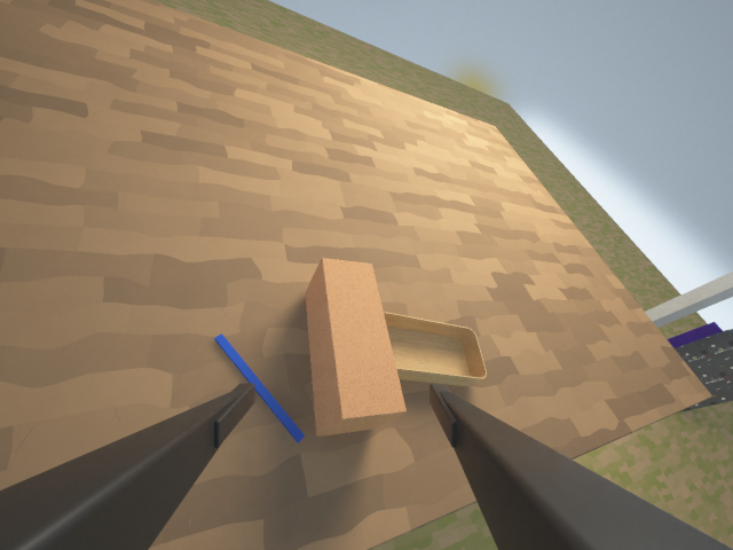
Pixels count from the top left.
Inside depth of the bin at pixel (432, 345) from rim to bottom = 0.03m
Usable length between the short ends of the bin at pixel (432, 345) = 0.17m
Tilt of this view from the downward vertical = 44°
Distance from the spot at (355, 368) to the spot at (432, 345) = 0.20m
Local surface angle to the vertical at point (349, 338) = 90°
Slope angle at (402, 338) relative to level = 0°
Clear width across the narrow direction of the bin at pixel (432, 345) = 0.08m
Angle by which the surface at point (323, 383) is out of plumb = 0°
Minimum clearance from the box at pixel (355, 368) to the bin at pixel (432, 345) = 0.01m
